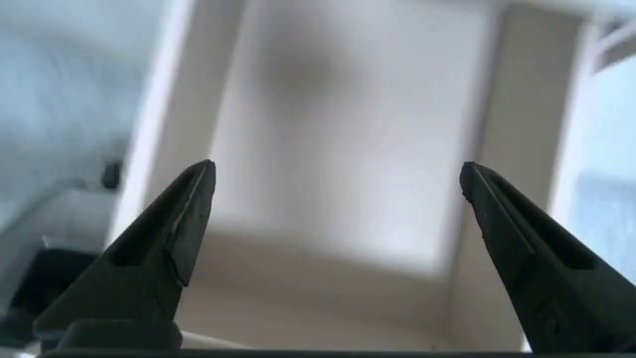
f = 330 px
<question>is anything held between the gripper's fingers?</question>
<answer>no, nothing</answer>
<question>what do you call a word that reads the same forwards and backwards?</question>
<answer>a palindrome</answer>
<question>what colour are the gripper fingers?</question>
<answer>black</answer>
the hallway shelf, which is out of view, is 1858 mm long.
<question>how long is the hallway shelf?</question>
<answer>the hallway shelf is 1858 mm long.</answer>
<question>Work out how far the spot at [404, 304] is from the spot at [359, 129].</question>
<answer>roughly 217 millimeters</answer>
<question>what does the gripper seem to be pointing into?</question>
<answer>a pale, empty box-like space with raised sides</answer>
